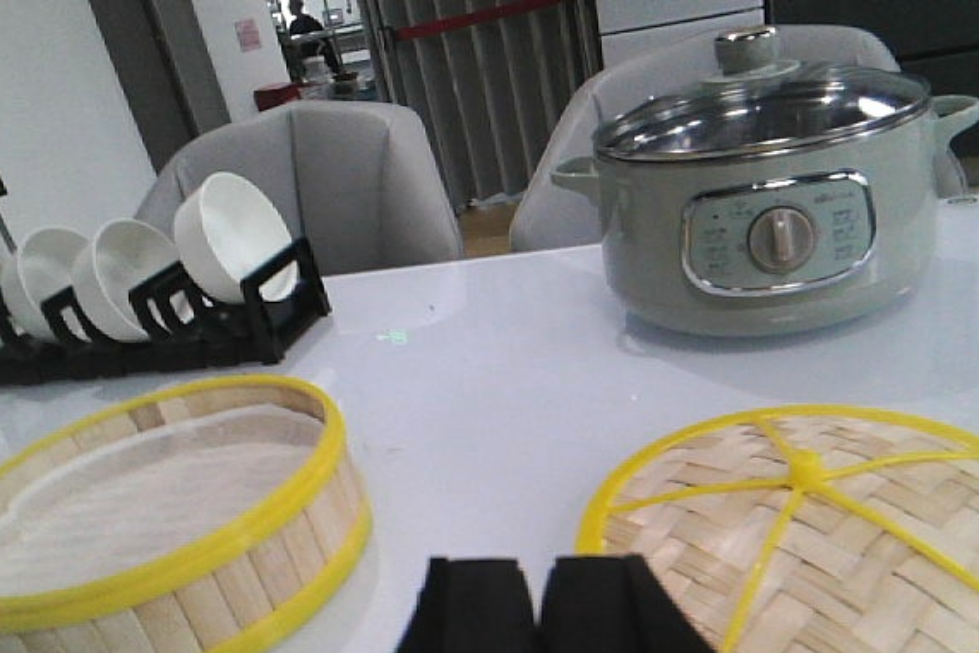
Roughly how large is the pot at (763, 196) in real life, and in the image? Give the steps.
Actual span ≈ 25.4 cm
Opposite edges: (595, 135), (932, 250)
Apparent span = √((932 - 595)² + (250 - 135)²) = 356 px
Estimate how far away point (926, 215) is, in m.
0.574
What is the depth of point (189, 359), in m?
0.763
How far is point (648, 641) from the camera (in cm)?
9.1
